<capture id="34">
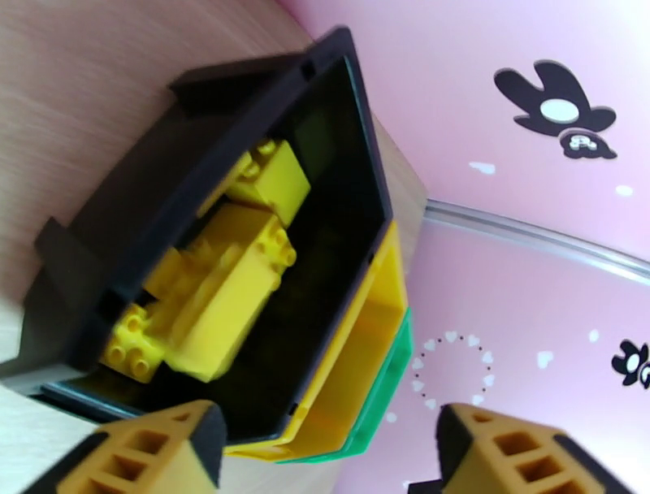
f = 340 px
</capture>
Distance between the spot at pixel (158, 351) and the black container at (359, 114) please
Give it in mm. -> 135 mm
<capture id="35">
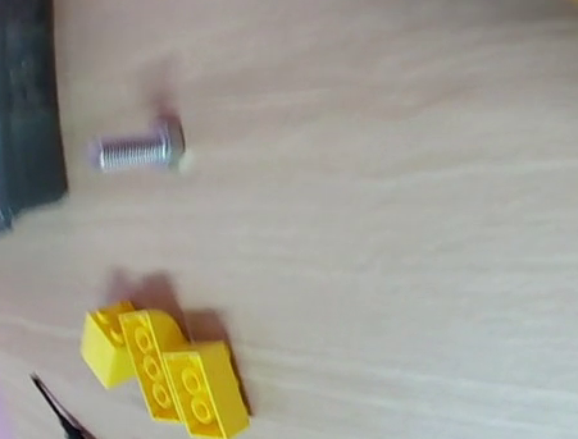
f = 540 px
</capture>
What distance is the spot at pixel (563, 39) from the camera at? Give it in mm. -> 155 mm
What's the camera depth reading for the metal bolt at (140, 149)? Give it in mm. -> 255 mm
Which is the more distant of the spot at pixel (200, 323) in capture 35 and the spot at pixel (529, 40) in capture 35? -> The spot at pixel (200, 323) in capture 35
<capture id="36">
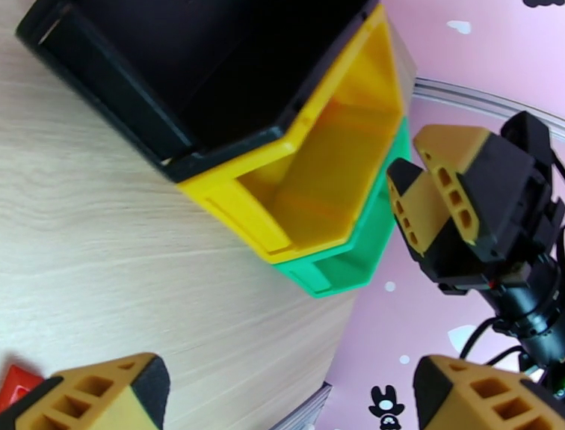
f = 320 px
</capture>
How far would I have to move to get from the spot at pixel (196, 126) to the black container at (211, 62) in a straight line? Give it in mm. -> 54 mm
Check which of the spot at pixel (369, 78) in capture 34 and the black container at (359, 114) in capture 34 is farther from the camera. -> The spot at pixel (369, 78) in capture 34
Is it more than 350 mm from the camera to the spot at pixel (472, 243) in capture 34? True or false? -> True
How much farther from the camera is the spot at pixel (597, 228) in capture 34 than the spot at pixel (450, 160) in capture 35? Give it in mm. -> 208 mm
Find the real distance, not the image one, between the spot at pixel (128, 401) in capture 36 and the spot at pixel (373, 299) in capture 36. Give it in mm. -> 654 mm
